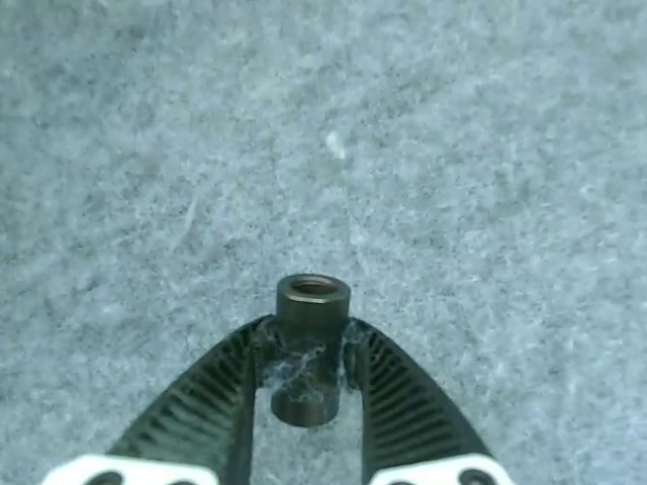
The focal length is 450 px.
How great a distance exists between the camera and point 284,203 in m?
0.152

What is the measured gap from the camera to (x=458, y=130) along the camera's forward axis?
0.470 ft

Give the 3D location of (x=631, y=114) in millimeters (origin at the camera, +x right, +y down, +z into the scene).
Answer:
(88, -38, 137)

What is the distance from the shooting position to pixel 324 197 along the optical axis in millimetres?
150

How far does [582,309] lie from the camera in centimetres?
14.0

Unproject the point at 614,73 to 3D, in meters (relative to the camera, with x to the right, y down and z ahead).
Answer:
(0.084, -0.051, 0.137)

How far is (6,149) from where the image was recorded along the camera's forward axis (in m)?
0.165

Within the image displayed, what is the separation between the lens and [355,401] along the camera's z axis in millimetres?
151

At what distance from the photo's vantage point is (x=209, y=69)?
0.503 feet

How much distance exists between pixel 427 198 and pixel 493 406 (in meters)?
0.069

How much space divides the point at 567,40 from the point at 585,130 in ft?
0.091

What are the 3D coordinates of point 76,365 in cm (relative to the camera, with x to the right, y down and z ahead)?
(-9.3, 4.4, 16.4)

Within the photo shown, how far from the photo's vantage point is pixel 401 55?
0.145m

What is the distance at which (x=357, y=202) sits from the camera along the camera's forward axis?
0.148 meters

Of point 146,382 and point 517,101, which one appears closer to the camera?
point 517,101

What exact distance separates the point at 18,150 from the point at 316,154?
109 mm

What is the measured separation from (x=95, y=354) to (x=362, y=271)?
0.100m

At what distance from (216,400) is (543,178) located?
11.3 centimetres

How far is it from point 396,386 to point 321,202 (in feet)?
0.230
